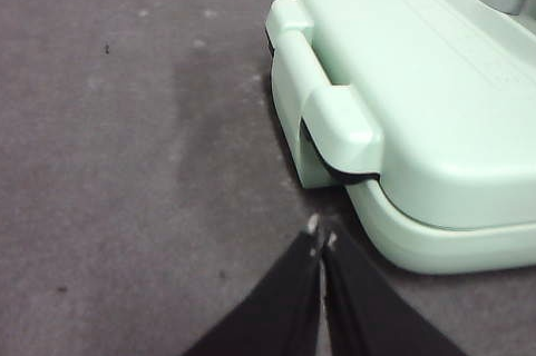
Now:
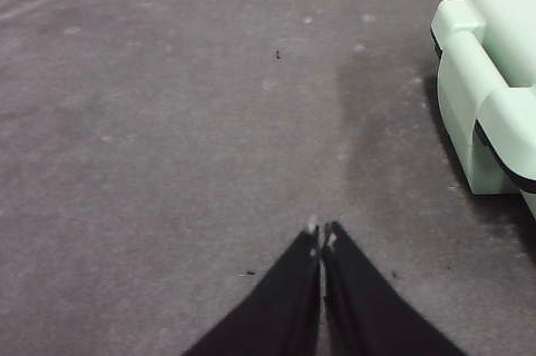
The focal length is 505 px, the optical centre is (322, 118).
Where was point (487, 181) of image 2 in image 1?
[316, 175]
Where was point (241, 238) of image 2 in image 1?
[52, 252]
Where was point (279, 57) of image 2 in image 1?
[108, 52]
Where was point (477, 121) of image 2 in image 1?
[302, 119]
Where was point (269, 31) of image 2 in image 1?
[98, 24]
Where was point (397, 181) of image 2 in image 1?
[230, 180]
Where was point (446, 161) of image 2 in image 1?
[280, 157]
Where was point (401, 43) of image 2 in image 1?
[242, 41]
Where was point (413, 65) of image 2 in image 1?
[253, 62]
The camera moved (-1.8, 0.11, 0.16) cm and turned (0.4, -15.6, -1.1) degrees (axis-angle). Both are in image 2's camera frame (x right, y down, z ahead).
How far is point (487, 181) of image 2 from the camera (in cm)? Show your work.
Same point in image 1: (316, 175)
Lens distortion: small
With the camera's turn undone = (316, 175) rotated by (-0.4, 15.6, 1.1) degrees = (455, 182)
Shift in x = 455 - 487 = -32 px
Pixels from centre = 455 - 322 = 133 px
Depth = (focal length * move right - pixels from centre * move ahead) / shift = (505 * (-1.8) - 133 * 0.16) / (-32) = (-909 - 21.28) / (-32) = -930.28 / (-32) = 29.1 cm
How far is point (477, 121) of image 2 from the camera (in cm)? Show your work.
Same point in image 1: (302, 119)
Lens distortion: small
With the camera's turn undone = (302, 119) rotated by (-0.4, 15.6, 1.1) degrees = (442, 124)
Shift in x = 442 - 477 = -35 px
Pixels from centre = 442 - 322 = 120 px
Depth = (focal length * move right - pixels from centre * move ahead) / shift = (505 * (-1.8) - 120 * 0.16) / (-35) = (-909 - 19.2) / (-35) = -928.2 / (-35) = 26.5 cm
